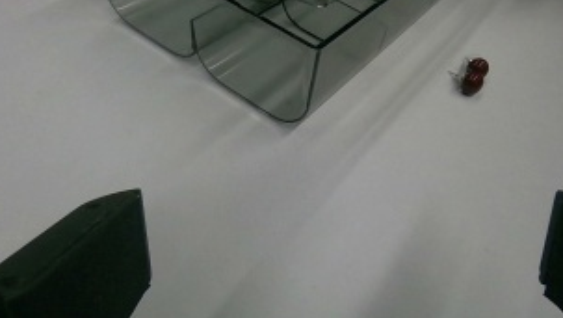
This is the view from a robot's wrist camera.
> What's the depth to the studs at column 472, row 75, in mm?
about 197 mm
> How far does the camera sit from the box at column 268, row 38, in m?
about 0.146 m
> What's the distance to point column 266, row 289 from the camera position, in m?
about 0.132 m
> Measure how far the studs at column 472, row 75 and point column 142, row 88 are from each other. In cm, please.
about 15.8 cm
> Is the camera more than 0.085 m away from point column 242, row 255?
yes
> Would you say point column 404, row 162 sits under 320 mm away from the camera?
yes
